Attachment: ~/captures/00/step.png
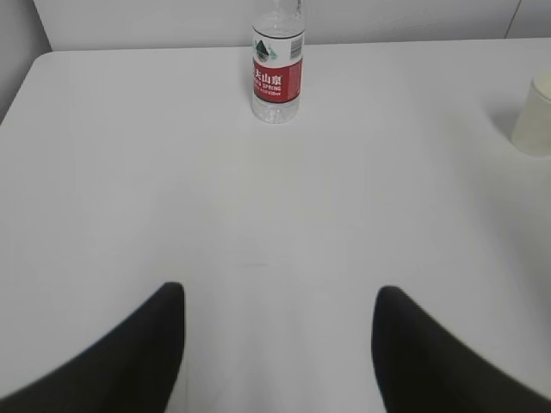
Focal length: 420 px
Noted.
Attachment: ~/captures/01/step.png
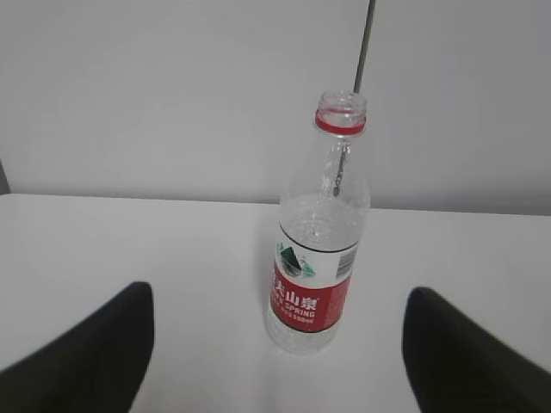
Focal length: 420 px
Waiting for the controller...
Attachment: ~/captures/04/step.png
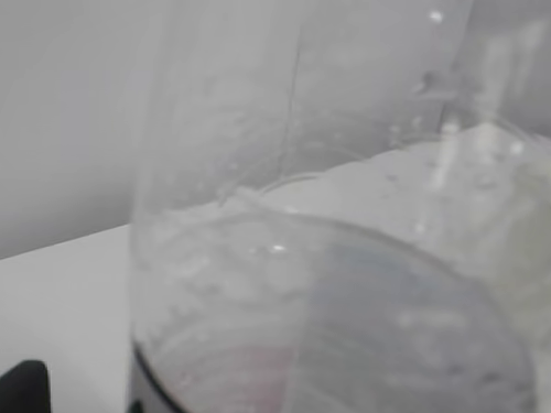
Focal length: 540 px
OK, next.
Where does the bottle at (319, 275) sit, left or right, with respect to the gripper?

right

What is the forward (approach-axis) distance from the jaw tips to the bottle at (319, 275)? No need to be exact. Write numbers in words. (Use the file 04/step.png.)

two hundred eleven millimetres

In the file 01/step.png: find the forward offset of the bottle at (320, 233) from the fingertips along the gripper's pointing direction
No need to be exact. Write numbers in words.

one hundred fifty-five millimetres

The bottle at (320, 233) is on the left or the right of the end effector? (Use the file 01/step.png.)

right

